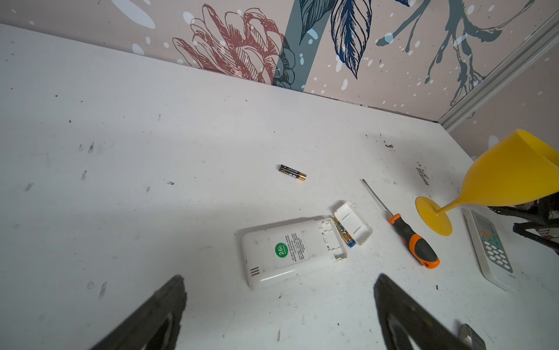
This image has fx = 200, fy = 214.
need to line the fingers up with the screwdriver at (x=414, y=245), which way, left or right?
Right, as far as I can tell.

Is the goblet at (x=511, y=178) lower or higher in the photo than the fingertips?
In the photo, the goblet at (x=511, y=178) appears higher than the fingertips.

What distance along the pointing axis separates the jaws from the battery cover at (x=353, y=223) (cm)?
It's 16.5 cm.

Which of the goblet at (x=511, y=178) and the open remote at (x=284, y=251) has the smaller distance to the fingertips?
The nearer one: the open remote.

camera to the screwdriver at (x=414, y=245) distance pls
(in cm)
Approximately 28.9 cm.

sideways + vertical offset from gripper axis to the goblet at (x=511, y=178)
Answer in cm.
The alignment correction needed for the goblet at (x=511, y=178) in the tool frame is 30.7 cm to the right and 3.6 cm down.

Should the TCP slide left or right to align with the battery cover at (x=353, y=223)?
That's right.

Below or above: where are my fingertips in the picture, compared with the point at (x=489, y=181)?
The fingertips appear below the point at (x=489, y=181) in the picture.

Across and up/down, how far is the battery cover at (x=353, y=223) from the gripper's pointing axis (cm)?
It's 11.4 cm to the right and 10.9 cm down.

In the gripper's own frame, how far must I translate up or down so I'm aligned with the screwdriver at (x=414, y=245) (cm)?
The up/down offset of the screwdriver at (x=414, y=245) from the tool axis, in the gripper frame, is 13.4 cm down.

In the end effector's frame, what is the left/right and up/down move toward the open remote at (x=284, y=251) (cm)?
In the gripper's own frame, pointing the fingers straight at the open remote at (x=284, y=251) calls for a shift of 0.9 cm to the right and 8.4 cm down.

